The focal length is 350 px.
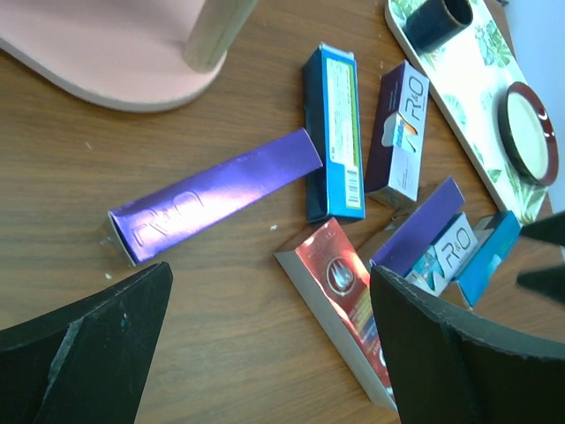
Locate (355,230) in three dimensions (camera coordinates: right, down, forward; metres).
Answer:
(0.077, 0.018, 0.396)

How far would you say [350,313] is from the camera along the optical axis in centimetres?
31.9

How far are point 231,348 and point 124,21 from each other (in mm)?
283

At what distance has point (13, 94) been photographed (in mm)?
249

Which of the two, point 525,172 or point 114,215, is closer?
point 114,215

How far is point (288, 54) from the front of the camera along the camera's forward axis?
1.296 feet

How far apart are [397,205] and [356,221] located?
0.084 m

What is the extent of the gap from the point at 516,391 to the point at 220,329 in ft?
0.878

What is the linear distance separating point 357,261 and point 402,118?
0.197 metres

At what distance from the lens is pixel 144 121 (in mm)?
295

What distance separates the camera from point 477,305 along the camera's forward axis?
491 millimetres

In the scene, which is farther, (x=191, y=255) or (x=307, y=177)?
(x=307, y=177)

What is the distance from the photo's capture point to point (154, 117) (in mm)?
300

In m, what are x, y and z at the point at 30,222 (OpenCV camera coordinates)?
(-0.182, 0.005, 0.240)

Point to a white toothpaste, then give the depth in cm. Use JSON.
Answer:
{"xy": [404, 124], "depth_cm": 42.1}

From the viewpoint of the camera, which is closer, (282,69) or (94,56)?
(94,56)

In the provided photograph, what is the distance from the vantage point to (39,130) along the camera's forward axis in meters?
0.253

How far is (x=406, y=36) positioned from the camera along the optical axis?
49.6 centimetres

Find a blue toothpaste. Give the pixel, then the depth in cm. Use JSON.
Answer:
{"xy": [334, 133], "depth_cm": 35.3}
